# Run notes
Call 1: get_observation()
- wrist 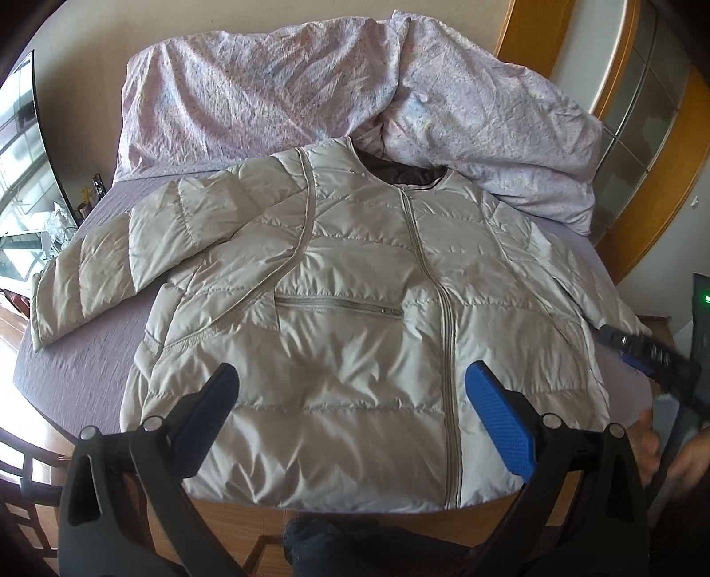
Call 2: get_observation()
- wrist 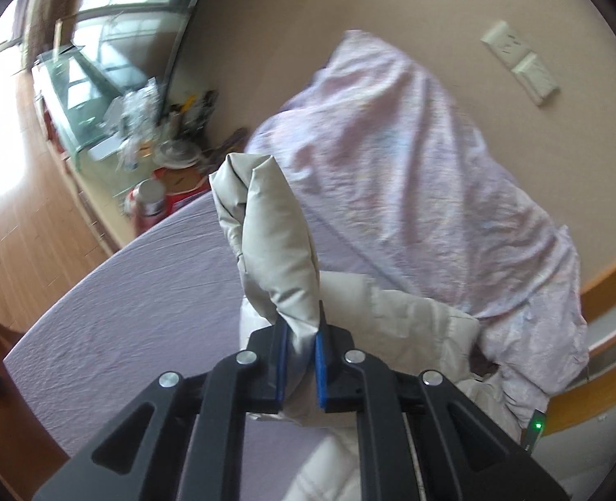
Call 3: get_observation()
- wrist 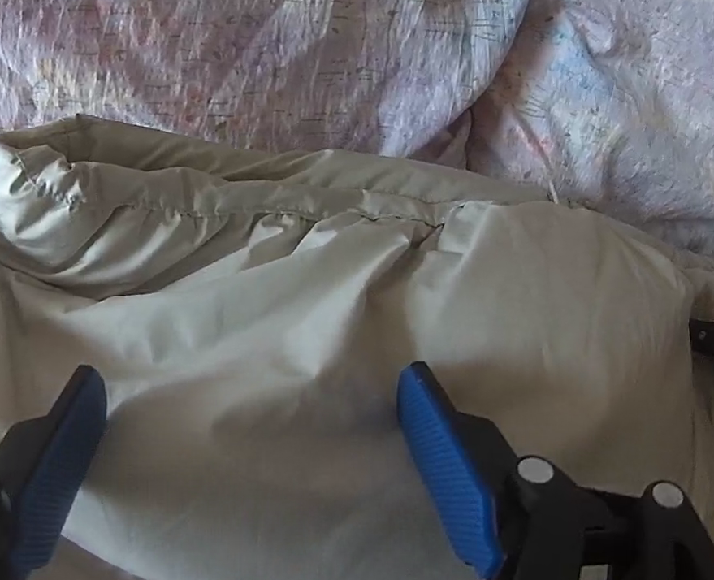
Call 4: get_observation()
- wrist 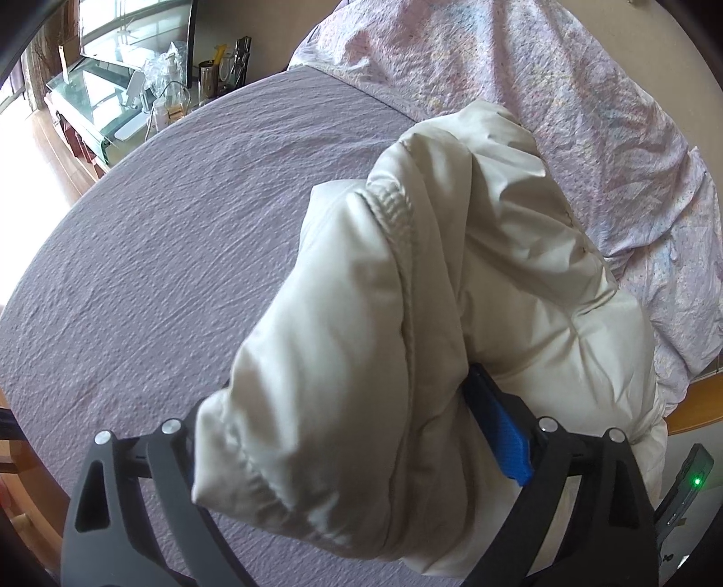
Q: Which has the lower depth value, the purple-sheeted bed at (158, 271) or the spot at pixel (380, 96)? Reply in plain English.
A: The purple-sheeted bed at (158, 271) is in front.
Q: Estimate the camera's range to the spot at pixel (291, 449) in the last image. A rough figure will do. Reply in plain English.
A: Maybe 2 inches.
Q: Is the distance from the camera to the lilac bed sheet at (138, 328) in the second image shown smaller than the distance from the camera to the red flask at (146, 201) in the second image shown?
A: yes
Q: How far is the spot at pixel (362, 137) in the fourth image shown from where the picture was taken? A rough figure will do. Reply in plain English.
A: It's 9 inches away.
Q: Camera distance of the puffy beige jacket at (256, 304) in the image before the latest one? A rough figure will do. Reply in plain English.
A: Somewhere near 5 inches.
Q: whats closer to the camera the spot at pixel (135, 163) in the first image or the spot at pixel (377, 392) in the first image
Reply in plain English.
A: The nearer one is the spot at pixel (377, 392) in the first image.
